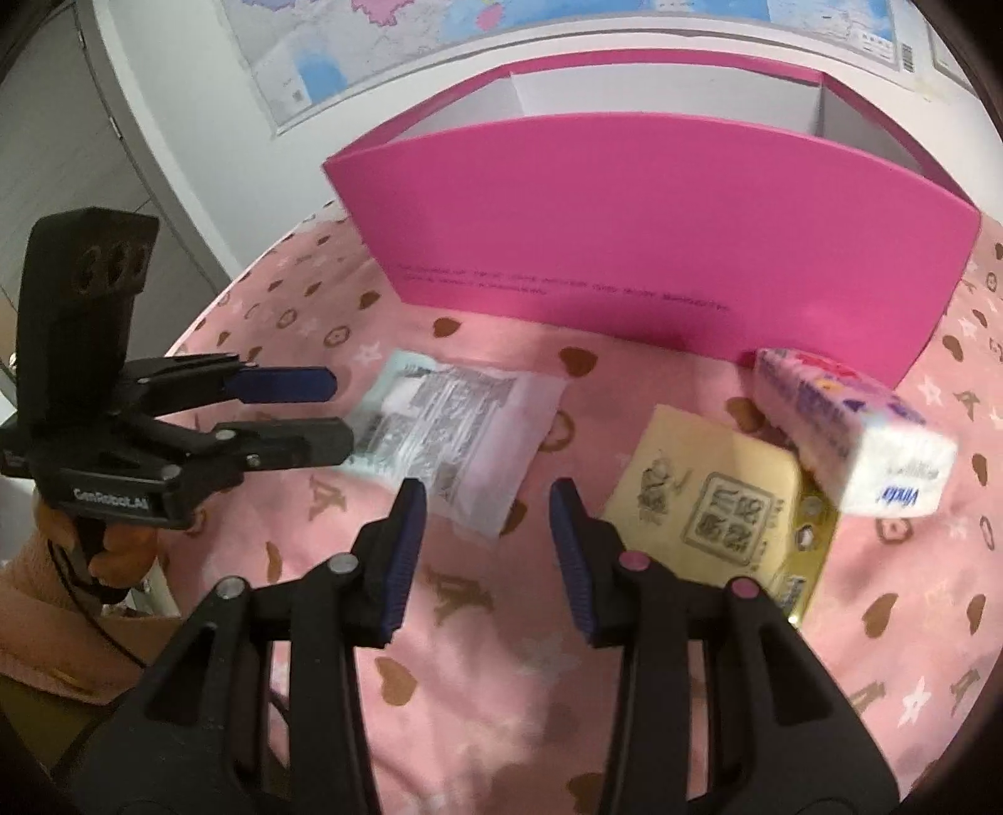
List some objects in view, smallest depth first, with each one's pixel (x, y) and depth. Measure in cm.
1. yellow packet: [715, 504]; 9.2 cm
2. pink box: [725, 206]; 9.5 cm
3. clear plastic packet: [471, 435]; 15.3 cm

